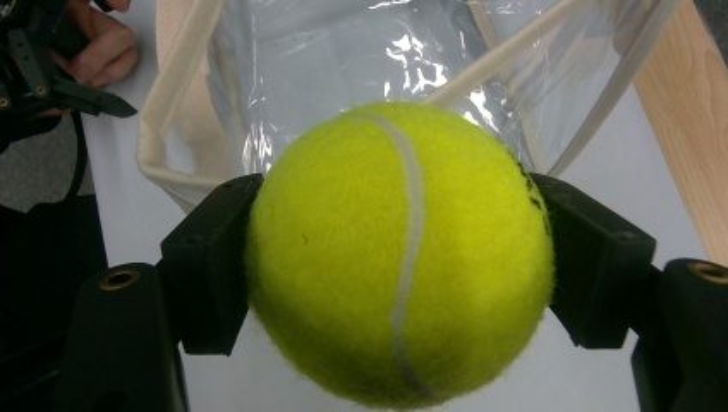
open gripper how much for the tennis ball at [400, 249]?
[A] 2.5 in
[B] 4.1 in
A
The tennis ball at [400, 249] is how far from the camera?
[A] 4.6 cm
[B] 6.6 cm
B
